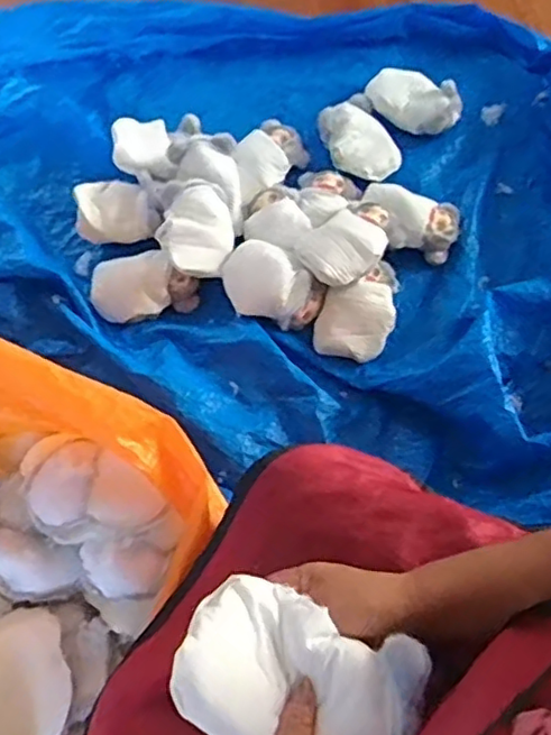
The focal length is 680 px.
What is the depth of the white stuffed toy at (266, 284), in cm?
112.9
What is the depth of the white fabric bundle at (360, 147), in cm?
126.0
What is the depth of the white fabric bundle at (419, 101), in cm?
131.1
